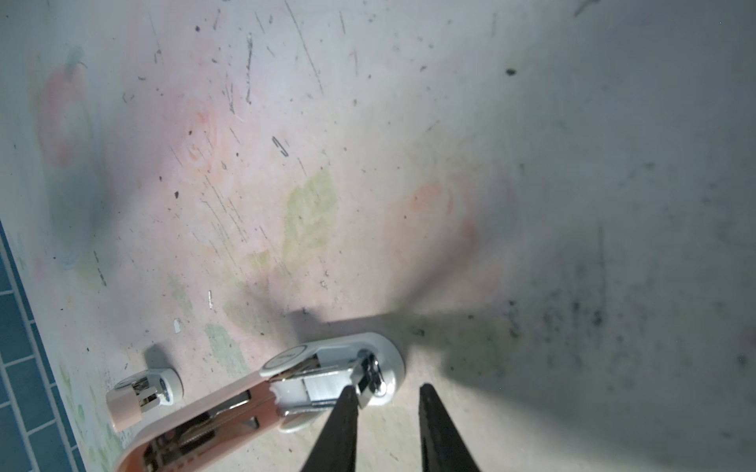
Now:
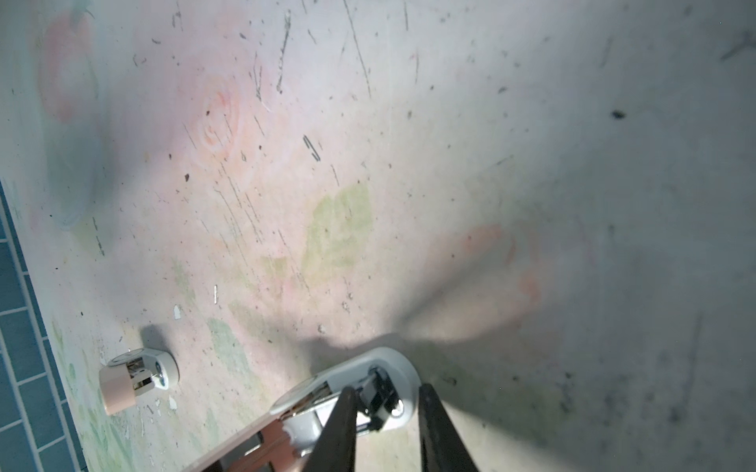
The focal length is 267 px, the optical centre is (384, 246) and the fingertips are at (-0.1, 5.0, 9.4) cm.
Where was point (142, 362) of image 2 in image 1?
[147, 381]
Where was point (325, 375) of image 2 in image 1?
[313, 348]
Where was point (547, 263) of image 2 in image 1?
[478, 206]
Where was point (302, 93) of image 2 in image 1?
[268, 100]
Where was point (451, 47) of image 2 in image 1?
[379, 40]
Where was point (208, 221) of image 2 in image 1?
[198, 231]
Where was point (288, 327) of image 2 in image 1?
[277, 315]
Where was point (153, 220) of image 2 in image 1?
[149, 241]
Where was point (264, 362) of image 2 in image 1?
[259, 355]
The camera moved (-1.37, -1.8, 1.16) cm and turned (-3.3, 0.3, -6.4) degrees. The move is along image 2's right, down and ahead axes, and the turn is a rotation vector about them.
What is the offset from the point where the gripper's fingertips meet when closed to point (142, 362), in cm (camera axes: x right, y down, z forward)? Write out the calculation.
Match in image 1: (147, 381)
Lens distortion: small
Without the rotation = (147, 381) rotated by (3.3, -0.3, 6.4) degrees = (138, 336)
Parallax in y = 336 - 362 = -26 px
Pixels from centre = 336 - 246 = 90 px
Depth = (focal length * move down - pixels from centre * move ahead) / parallax = (267 * (-1.8) - 90 * 1.16) / (-26) = (-480.6 - 104.4) / (-26) = -585 / (-26) = 22.5 cm
Right of the camera ~ -20.5 cm
Down from the camera ~ 9.1 cm
Offset = (right, down, depth) - fingertips = (-20.5, 9.1, 22.5) - (-0.1, 5.0, 9.4) = (-20.4, 4.1, 13.1) cm
If I closed now, would that point be between the fingertips? no
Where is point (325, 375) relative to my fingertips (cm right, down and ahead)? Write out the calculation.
Match in image 1: (313, 348)
Lens distortion: small
Without the rotation = (313, 348) rotated by (3.3, -0.3, 6.4) degrees = (303, 323)
Parallax in y = 323 - 375 = -52 px
Pixels from centre = 323 - 246 = 77 px
Depth = (focal length * move down - pixels from centre * move ahead) / parallax = (267 * (-1.8) - 77 * 1.16) / (-52) = (-480.6 - 89.32) / (-52) = -569.92 / (-52) = 11.0 cm
Right of the camera ~ -2.5 cm
Down from the camera ~ 5.0 cm
Offset = (right, down, depth) - fingertips = (-2.5, 5.0, 11.0) - (-0.1, 5.0, 9.4) = (-2.4, 0.0, 1.6) cm
If I closed now, would that point be between the fingertips? maybe
